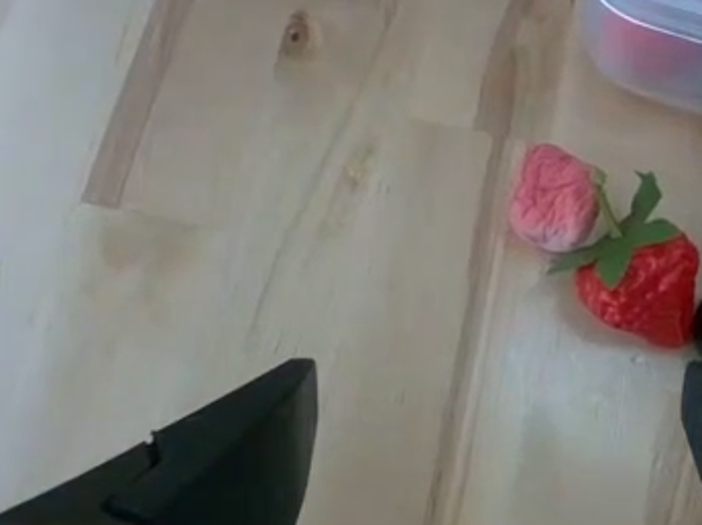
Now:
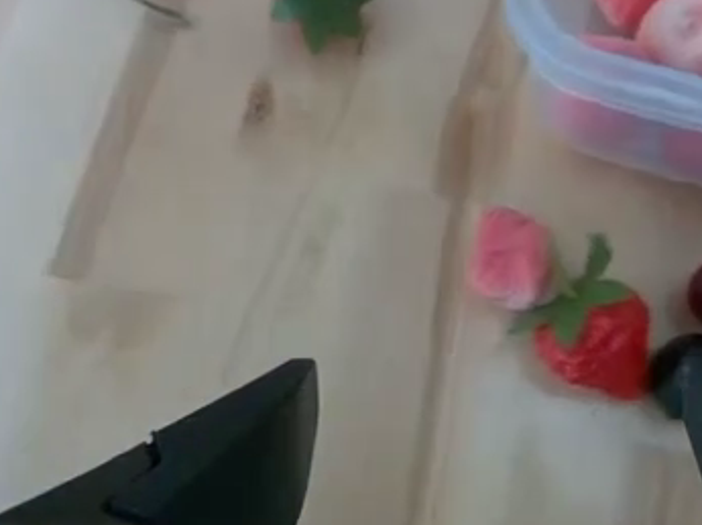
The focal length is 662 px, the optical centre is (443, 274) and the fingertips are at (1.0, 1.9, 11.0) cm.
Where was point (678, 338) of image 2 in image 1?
out of view
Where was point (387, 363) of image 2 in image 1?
[423, 302]
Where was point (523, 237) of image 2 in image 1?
[567, 176]
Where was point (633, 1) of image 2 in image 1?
out of view
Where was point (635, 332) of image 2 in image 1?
[683, 274]
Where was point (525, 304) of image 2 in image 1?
[567, 245]
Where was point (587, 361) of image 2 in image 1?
[630, 303]
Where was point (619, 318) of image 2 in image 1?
[667, 259]
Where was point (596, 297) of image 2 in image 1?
[642, 237]
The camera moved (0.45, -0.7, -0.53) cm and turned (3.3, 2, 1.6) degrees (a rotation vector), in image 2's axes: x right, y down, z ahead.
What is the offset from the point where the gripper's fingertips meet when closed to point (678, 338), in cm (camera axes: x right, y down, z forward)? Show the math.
Same point in image 1: out of view, so can't triangulate
Estimated depth ≈ 18.3 cm
Right of the camera = (x − centre x) × depth / focal length = (678 − 443) × 18.3 / 662 = 6.5 cm
Down from the camera = (y − centre y) × depth / focal length = (338 − 274) × 18.3 / 662 = 1.8 cm
From the fingertips = (right, down, depth) − fingertips = (6.5, 1.8, 18.3) − (1.0, 1.9, 11.0) = (5.5, -0.1, 7.3) cm
Between the fingers? no
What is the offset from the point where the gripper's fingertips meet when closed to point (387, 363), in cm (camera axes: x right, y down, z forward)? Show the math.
Same point in image 1: (423, 302)
Lens distortion: small
Corrected for the turn = (423, 302) rotated by (-3.3, -2, -1.6) degrees = (401, 341)
Shift in y = 341 − 363 = -22 px
Pixels from centre = 341 − 274 = 67 px
Depth = (focal length × move down − pixels from centre × move ahead) / shift = (662 × (-0.7) − 67 × (-0.53)) / (-22) = (-463.4 − (-35.51)) / (-22) = -427.89 / (-22) = 19.4 cm
Right of the camera = (x − centre x) × depth / focal length = (387 − 443) × 19.4 / 662 = -1.6 cm
Down from the camera = (y − centre y) × depth / focal length = (363 − 274) × 19.4 / 662 = 2.6 cm
From the fingertips = (right, down, depth) − fingertips = (-1.6, 2.6, 19.4) − (1.0, 1.9, 11.0) = (-2.6, 0.7, 8.4) cm
Between the fingers? no
